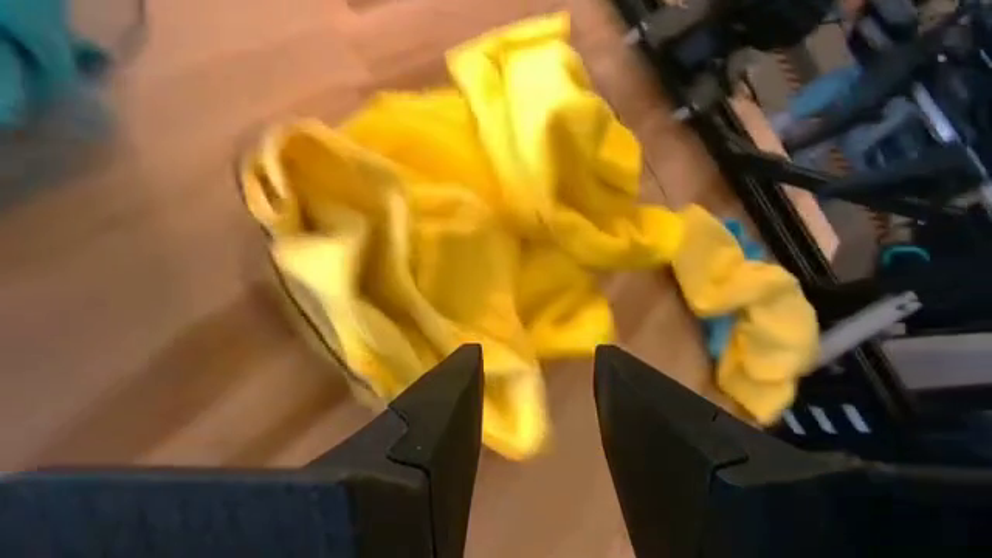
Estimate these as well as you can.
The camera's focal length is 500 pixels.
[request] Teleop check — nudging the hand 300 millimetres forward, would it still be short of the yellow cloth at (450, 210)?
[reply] No.
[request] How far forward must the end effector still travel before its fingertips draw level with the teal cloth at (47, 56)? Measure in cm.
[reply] 9.7 centimetres.
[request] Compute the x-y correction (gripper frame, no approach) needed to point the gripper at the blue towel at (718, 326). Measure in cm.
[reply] Right by 20.5 centimetres and down by 15.4 centimetres.
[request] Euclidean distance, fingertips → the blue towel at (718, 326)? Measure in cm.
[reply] 43.9 centimetres.
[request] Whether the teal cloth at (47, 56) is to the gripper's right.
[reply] No.
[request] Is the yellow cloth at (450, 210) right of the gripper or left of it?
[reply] Left.
